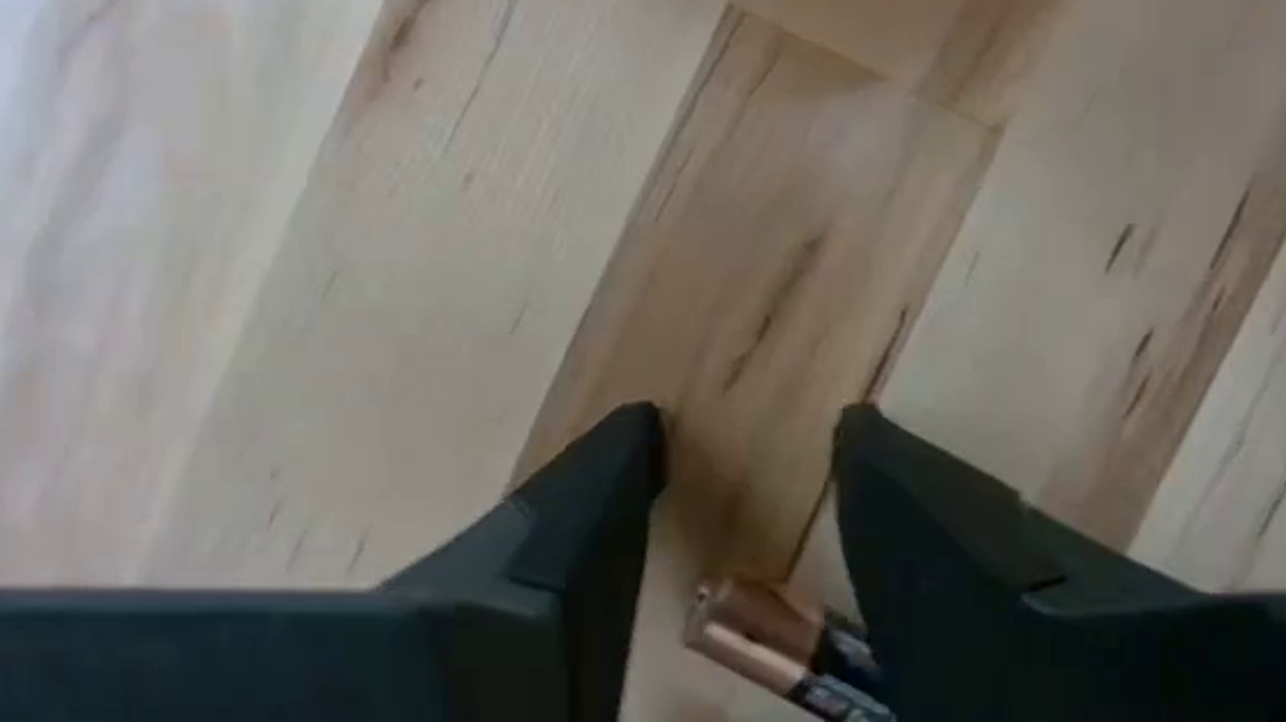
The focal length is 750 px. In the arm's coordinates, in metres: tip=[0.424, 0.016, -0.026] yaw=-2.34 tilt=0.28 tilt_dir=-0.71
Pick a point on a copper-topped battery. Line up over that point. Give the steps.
Copper-topped battery: at (744, 635)
Spot straight below the gripper: (750, 442)
Error right in the image ≈ -0.002 m
Error up in the image ≈ -0.020 m
Image right, in the arm's axes = (cos(yaw), sin(yaw)) = (cos(-2.34), sin(-2.34)) = (-0.696, -0.718)
Image up, in the arm's axes = (-sin(yaw), cos(yaw)) = (0.718, -0.696)
Move = error right · image right + error up · image up = -0.002 · (-0.696, -0.718) + (-0.020) · (0.718, -0.696) = (-0.013, 0.015) m
Target = tip + move = (0.424, 0.016) + (-0.013, 0.015) = (0.411, 0.031) m
Distance to move = √((-0.013)² + 0.015²) = 0.01985 m
Lined up to begin with (within 0.02 m)? 0.01985 < 0.02, so yes
